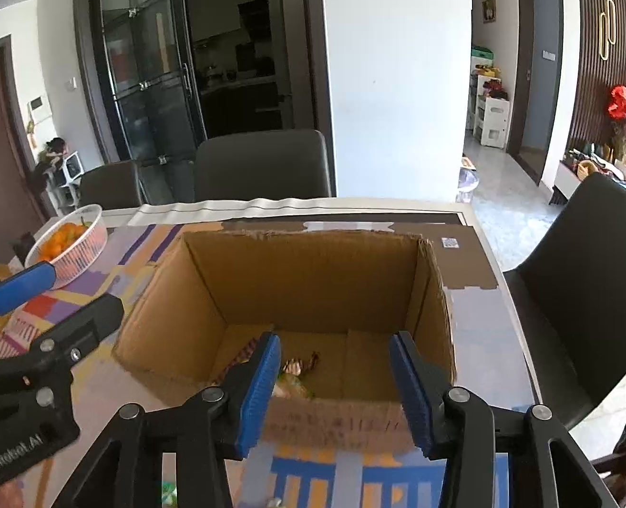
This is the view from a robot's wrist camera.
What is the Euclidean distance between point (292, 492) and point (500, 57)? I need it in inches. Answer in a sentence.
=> The Euclidean distance from point (292, 492) to point (500, 57) measures 159.3 in.
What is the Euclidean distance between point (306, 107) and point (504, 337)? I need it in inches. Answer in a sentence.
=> The Euclidean distance from point (306, 107) to point (504, 337) measures 53.7 in.
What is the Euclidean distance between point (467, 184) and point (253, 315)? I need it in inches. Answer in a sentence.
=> The Euclidean distance from point (467, 184) to point (253, 315) measures 68.0 in.
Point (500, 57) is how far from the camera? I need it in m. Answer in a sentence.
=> Along the camera's viewing axis, point (500, 57) is 2.384 m out.
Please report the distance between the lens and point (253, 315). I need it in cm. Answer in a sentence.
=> The range from the camera to point (253, 315) is 33.8 cm.
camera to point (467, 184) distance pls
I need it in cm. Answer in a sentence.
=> Point (467, 184) lies at roughly 162.5 cm from the camera.
